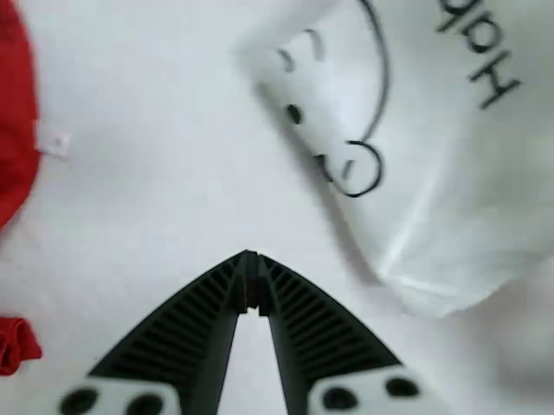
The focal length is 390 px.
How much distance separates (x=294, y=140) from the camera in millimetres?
197

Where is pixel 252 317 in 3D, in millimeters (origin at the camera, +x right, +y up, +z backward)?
(-15, -65, -233)

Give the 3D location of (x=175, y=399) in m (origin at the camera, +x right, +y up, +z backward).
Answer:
(-0.019, -0.035, -0.071)

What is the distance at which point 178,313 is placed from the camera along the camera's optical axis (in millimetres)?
100

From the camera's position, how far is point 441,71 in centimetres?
18.4

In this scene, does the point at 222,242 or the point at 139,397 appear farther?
the point at 222,242

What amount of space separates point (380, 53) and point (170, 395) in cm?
16.8

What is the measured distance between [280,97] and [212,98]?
33 millimetres

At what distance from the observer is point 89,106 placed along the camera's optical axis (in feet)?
0.634

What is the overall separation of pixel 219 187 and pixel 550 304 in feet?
0.661

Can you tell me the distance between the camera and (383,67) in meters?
0.185

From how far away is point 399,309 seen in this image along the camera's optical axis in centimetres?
22.9

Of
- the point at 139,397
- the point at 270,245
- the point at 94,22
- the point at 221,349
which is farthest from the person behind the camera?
the point at 270,245

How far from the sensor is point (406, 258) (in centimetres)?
21.8

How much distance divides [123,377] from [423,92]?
0.173 meters

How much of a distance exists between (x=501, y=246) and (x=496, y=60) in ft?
0.320

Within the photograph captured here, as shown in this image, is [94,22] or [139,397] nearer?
[139,397]

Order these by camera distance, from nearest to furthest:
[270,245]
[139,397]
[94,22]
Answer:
[139,397] < [94,22] < [270,245]

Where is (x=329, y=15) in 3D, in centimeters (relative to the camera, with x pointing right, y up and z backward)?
(2.3, 8.7, -17.7)

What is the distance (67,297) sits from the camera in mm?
231

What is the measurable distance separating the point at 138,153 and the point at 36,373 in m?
0.167

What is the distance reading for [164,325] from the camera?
9.5 centimetres

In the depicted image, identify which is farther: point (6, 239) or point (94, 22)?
point (6, 239)
